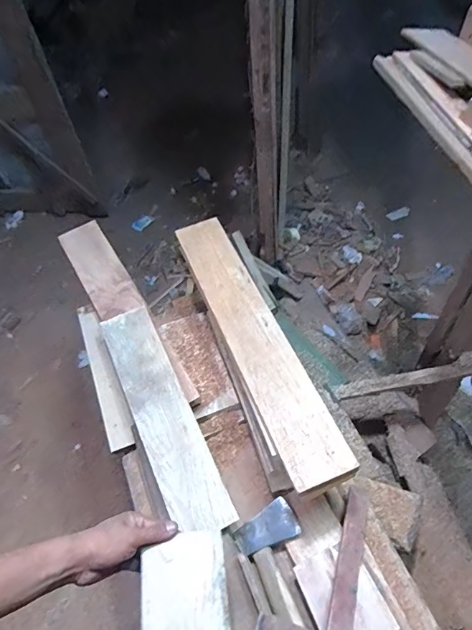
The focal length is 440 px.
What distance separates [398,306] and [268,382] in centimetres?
141.4

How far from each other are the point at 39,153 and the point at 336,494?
2217 mm

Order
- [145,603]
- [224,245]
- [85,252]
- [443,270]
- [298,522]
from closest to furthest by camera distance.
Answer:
1. [145,603]
2. [298,522]
3. [224,245]
4. [85,252]
5. [443,270]

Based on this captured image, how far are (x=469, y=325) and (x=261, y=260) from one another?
1.01m

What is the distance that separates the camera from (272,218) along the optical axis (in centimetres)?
172.3

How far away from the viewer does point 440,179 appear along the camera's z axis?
2.38 metres

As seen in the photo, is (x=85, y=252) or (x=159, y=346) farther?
(x=85, y=252)

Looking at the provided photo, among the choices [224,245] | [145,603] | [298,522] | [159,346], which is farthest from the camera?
[224,245]

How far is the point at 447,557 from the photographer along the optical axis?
1.04 meters

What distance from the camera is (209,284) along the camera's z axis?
3.175ft

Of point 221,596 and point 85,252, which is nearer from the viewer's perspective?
point 221,596

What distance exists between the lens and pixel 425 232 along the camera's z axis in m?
2.29

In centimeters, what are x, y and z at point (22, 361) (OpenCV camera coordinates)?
(-91.7, 20.8, 194.3)

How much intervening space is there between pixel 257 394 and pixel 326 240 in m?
1.58

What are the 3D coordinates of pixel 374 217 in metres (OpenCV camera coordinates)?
(0.763, -0.526, 2.415)

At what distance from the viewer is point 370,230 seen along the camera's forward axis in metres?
2.31

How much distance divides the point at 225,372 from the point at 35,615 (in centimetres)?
103.4

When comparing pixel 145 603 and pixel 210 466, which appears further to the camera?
pixel 210 466

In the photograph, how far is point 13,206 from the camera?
2508mm

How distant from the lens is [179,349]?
1014 millimetres

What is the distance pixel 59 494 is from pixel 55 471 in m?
0.09

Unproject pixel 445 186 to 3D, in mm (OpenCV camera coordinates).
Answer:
(1136, -684, 2362)

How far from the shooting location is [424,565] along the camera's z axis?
1.02 meters
